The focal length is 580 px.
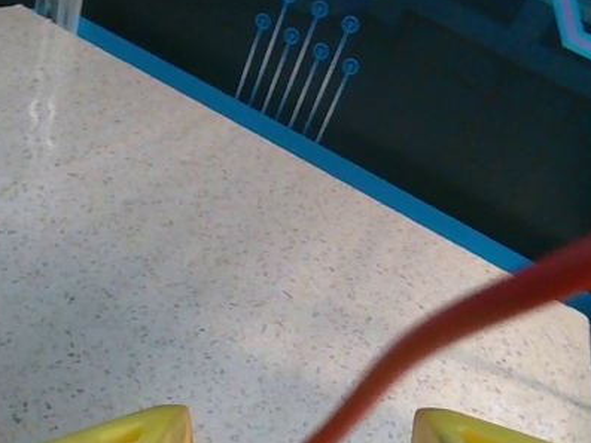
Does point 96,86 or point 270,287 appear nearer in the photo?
point 270,287

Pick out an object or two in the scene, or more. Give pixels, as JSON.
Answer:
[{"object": "red cable", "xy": [487, 304]}]

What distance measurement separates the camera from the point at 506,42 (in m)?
0.553

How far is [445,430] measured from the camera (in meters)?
0.080

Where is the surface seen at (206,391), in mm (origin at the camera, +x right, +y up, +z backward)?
(-52, -99, -336)

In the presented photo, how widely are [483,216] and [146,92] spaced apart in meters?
0.382

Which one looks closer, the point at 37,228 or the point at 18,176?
the point at 37,228

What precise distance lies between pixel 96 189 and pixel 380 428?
273mm

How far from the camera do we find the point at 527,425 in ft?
1.342

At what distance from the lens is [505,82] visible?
1.863ft

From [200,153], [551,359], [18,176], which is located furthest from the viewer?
[200,153]

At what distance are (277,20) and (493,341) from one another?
1.304 ft

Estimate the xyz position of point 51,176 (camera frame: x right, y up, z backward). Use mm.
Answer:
(-186, 35, -440)

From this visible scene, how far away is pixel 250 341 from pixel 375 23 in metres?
0.369

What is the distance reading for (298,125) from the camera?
0.671 meters

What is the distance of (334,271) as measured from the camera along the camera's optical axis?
47.2cm

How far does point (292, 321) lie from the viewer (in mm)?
408

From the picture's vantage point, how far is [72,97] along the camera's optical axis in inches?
21.32
